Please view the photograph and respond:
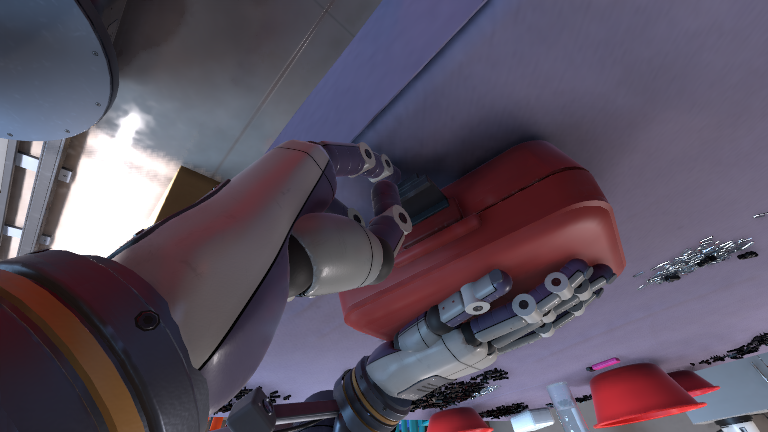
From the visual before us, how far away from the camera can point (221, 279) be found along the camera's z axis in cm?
7.2

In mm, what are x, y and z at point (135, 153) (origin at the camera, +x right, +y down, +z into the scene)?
(-799, -201, 1008)

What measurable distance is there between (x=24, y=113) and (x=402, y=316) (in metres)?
0.87

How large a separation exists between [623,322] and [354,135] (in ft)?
2.04

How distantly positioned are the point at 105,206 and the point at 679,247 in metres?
1.58

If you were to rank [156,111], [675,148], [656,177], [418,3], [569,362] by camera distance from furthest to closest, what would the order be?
[156,111]
[569,362]
[656,177]
[675,148]
[418,3]

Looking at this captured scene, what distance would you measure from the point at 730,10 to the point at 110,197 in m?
1.51

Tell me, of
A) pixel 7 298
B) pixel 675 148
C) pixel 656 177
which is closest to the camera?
pixel 7 298

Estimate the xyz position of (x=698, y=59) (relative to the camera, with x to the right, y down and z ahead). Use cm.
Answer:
(19.5, -9.7, 19.4)

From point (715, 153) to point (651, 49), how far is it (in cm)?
14.9

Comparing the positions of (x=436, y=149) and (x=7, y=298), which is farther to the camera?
(x=436, y=149)

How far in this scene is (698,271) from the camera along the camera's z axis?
444 mm

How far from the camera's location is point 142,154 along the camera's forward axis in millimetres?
1014

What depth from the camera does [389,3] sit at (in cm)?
26.1

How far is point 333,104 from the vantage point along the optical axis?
0.872 feet

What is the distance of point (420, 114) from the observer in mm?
199

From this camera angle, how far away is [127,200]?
114.5 cm

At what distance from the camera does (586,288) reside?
21.3 cm

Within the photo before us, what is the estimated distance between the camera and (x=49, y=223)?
3.863 ft

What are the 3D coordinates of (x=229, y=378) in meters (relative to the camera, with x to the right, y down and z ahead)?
(-0.036, 0.037, 0.072)

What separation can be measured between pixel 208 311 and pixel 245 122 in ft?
3.41

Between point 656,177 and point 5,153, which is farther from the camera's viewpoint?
point 5,153

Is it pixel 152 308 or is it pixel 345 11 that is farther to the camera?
pixel 345 11
